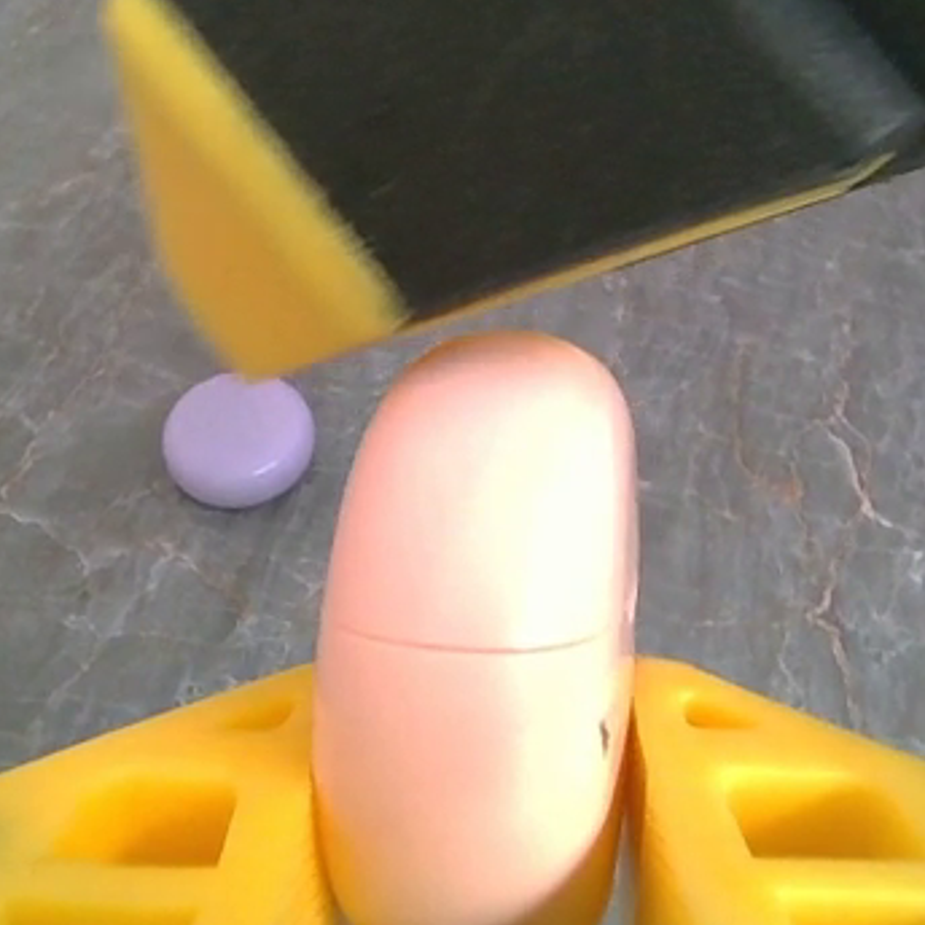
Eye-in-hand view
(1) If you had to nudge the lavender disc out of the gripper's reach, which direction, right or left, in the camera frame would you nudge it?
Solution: left
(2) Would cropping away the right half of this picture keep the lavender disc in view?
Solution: yes
